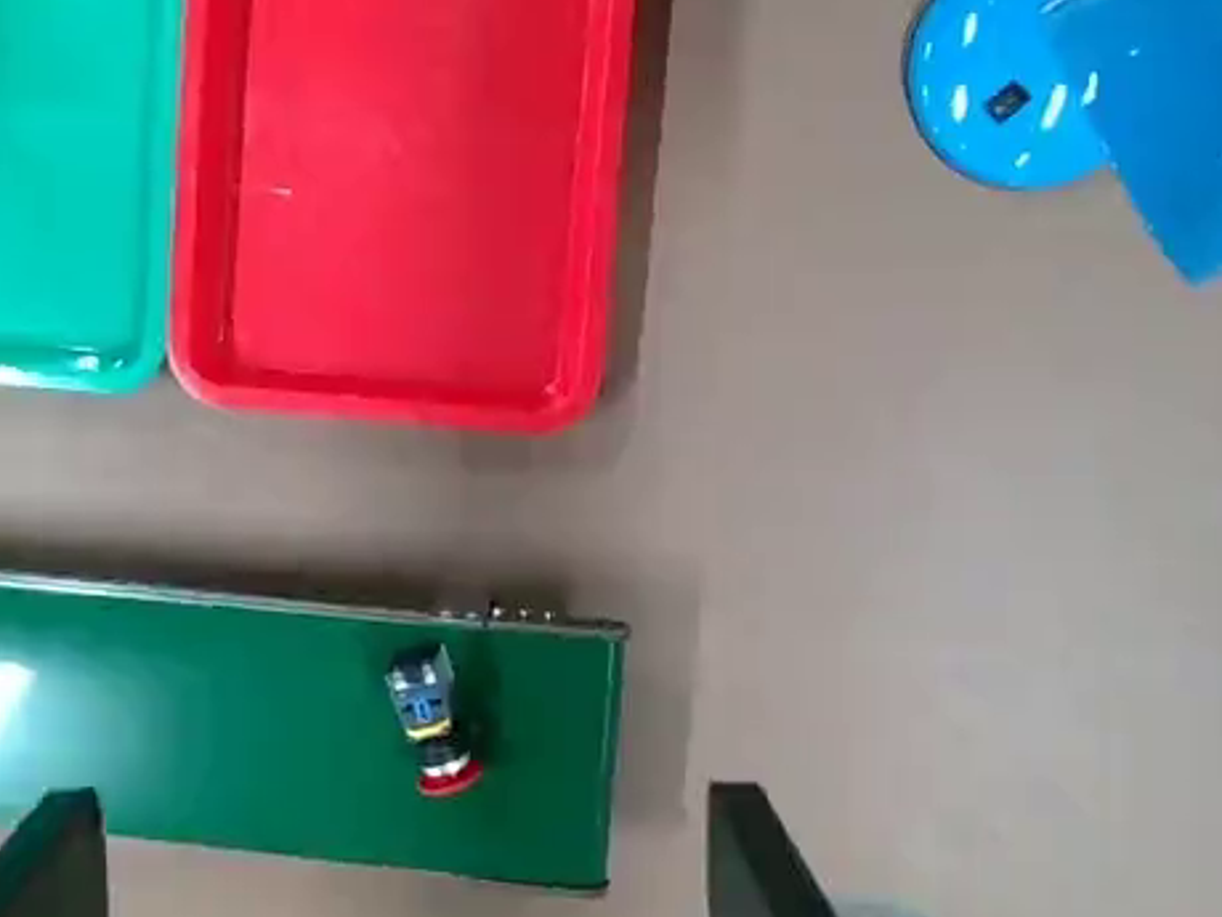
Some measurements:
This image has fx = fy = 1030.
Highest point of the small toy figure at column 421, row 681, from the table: 0.099 metres
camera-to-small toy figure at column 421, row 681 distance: 0.565 metres
